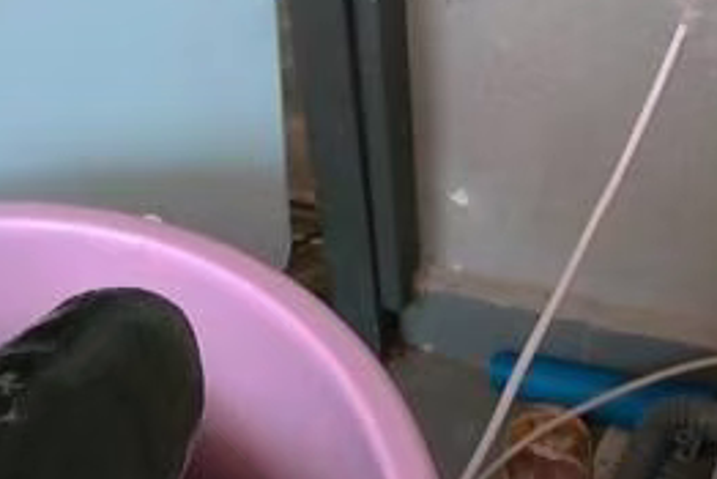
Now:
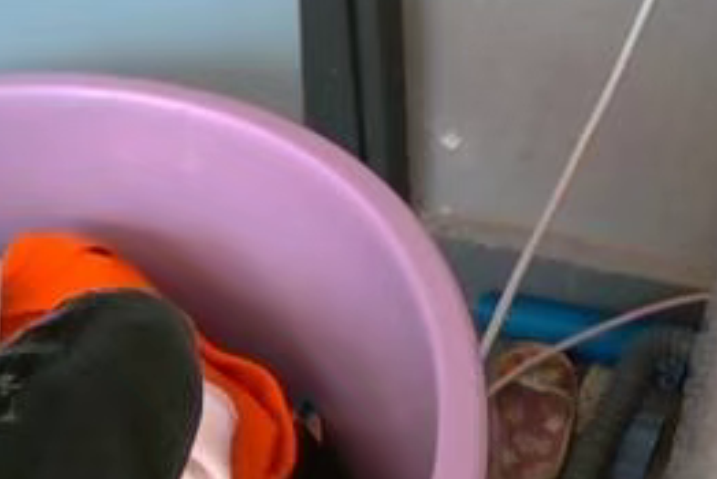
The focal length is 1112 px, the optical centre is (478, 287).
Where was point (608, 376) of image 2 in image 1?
[624, 441]
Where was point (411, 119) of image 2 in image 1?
[420, 174]
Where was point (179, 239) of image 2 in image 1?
hidden
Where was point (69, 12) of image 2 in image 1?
[34, 124]
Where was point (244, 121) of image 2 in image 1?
[211, 258]
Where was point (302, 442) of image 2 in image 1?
out of view
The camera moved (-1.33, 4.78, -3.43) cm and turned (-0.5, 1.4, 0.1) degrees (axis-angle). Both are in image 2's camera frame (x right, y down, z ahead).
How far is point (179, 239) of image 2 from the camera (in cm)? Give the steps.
Same point in image 1: hidden, so can't triangulate
Depth by eye: about 44.1 cm
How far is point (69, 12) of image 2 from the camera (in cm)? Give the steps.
Same point in image 1: (34, 124)
Lens distortion: small
Corrected for the turn = (34, 124) rotated by (0.5, -1.4, -0.1) degrees = (1, 113)
Shift in y = 113 - 12 = 101 px
Pixels from centre = 113 - 287 = -174 px
Depth = (focal length * move down - pixels from centre * move ahead) / shift = (1112 * 4.78 - (-174) * (-3.43)) / 101 = (5315.36 - 596.82) / 101 = 4718.54 / 101 = 46.7 cm
